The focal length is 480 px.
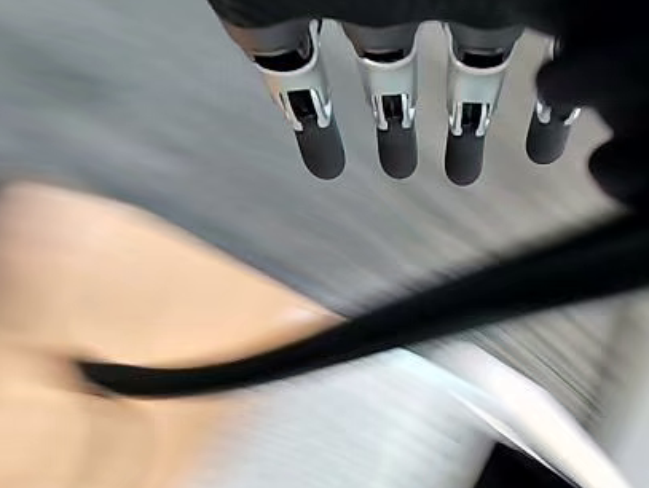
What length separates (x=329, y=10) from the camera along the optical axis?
3.13 inches

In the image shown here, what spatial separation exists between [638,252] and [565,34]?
0.099ft

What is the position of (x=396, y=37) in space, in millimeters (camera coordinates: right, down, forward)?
(22, -62, 145)

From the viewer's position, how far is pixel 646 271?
0.192ft

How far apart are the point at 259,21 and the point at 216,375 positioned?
7.4 centimetres

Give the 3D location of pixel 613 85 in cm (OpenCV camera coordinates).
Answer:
(3.6, -2.0, 5.6)

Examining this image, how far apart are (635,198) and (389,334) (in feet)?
0.14

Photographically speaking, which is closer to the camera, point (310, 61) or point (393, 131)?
point (310, 61)

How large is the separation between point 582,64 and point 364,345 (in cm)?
5.1

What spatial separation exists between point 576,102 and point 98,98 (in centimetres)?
43.9

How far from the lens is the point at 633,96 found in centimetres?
5.5

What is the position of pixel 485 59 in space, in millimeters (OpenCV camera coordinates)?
(50, -57, 144)

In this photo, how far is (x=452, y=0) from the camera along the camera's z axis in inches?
2.73

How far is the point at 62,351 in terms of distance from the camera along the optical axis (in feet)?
0.94

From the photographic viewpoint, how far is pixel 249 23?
0.294 feet

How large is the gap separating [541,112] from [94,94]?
37.7cm

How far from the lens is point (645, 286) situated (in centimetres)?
6.0

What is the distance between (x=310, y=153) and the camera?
180mm

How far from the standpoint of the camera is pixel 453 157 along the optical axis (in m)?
0.20
